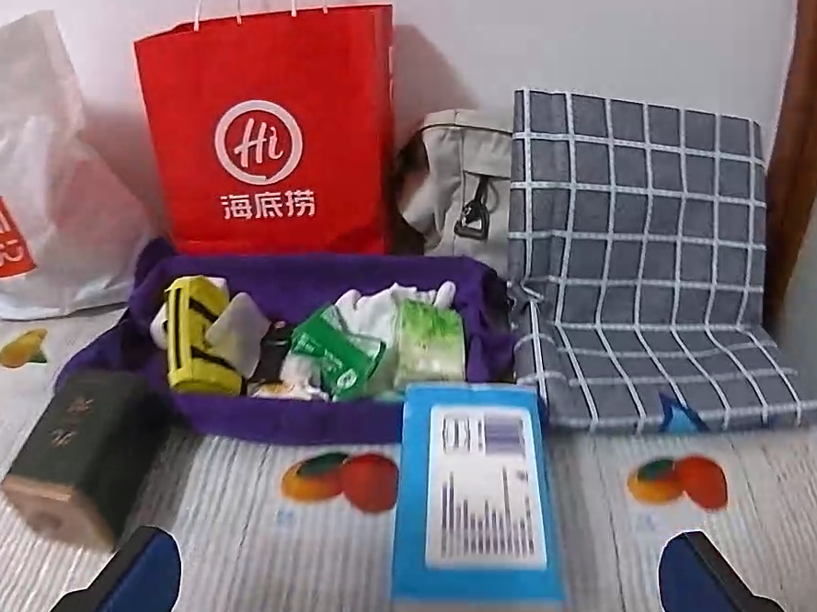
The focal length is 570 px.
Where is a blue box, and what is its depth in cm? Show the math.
Pixel: (474, 508)
Edges: (396, 507), (556, 512)
Span in pixels = sqrt((556 - 396)^2 + (512 - 507)^2) = 160 px
Real span: about 8.9 cm
Distance from the camera = focal length * real span / span in pixels = 570 * 8.9 / 160 = 31.7 cm
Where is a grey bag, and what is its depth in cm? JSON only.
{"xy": [456, 187], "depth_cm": 53.1}
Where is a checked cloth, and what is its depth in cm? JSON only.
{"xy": [640, 232], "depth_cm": 47.4}
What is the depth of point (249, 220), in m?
0.53
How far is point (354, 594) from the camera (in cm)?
32.7
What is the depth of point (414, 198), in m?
0.55
